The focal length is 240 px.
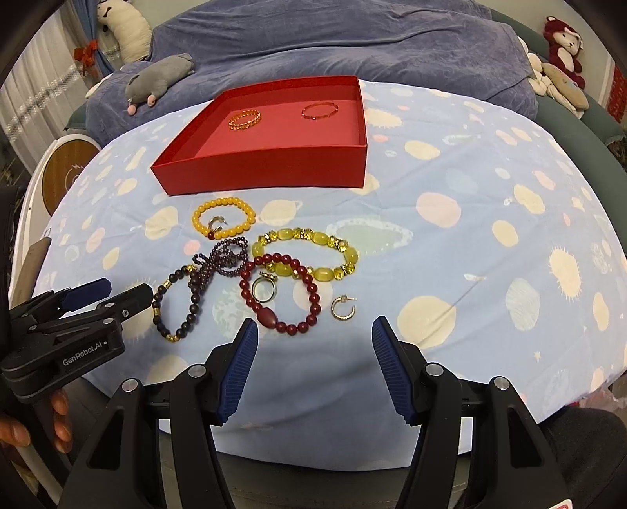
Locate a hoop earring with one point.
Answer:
(344, 308)

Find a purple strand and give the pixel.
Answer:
[227, 257]

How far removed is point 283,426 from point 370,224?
173mm

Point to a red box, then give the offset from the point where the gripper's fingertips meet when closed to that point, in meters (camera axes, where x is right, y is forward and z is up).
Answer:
(274, 165), offset (-0.039, 0.085, 0.130)

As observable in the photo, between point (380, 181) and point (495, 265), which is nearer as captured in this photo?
point (495, 265)

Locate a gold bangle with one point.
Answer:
(245,118)

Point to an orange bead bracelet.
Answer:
(202,226)

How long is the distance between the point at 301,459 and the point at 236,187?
10.04 inches

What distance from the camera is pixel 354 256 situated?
0.621 feet

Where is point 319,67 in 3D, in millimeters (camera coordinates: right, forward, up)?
(20, 679, 723)

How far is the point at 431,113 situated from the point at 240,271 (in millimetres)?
385

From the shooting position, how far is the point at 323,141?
0.918ft

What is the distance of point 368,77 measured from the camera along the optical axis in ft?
2.23

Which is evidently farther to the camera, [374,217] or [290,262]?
[374,217]

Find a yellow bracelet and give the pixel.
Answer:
[349,255]

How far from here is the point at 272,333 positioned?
0.547 ft

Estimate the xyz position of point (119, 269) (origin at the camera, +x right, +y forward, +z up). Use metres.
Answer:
(-0.225, 0.214, -0.007)

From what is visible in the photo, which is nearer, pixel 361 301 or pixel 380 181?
pixel 361 301

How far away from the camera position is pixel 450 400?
59mm

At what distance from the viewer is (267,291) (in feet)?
0.61

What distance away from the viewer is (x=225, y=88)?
0.73 meters

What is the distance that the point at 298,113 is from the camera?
1.094 ft

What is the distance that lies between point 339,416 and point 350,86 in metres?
0.44
